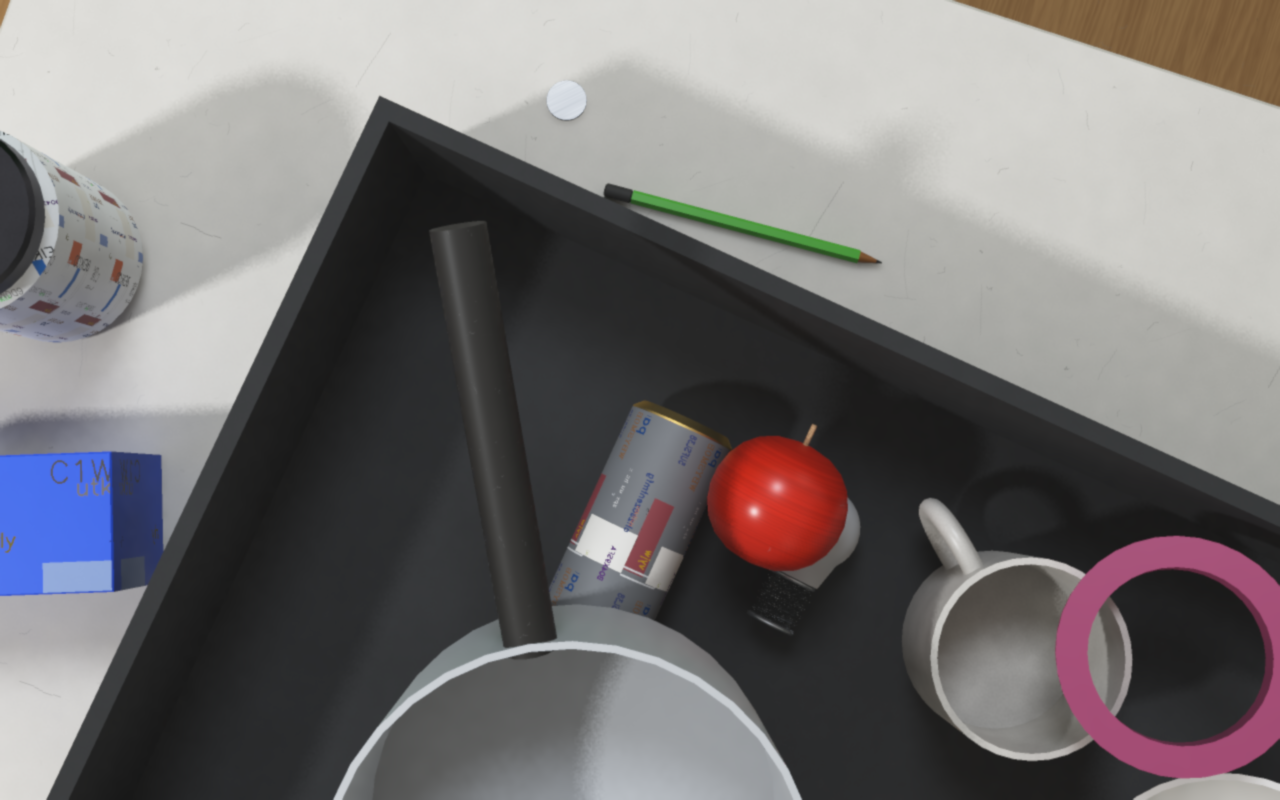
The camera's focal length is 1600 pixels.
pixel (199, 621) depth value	76.9 centimeters
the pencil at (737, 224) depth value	80.8 centimeters
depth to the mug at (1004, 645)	79.6 centimeters
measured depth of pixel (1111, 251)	81.4 centimeters
